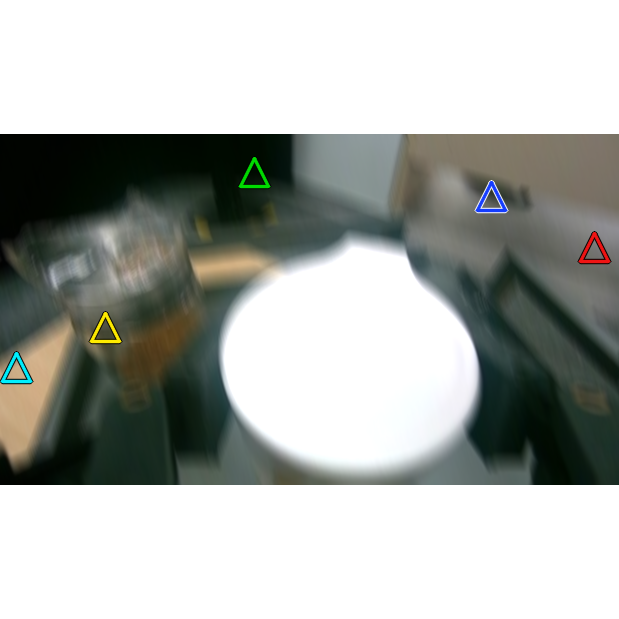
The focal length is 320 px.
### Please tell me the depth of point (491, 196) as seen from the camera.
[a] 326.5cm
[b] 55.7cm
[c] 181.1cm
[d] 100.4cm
[c]

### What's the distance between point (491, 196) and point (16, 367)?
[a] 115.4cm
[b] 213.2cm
[b]

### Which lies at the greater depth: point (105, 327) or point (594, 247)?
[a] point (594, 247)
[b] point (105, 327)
[a]

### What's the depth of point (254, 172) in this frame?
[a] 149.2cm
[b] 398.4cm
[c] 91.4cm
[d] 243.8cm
[a]

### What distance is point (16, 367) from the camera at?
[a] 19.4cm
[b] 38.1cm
[b]

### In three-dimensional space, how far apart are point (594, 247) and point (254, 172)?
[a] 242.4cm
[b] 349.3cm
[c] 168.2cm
[c]

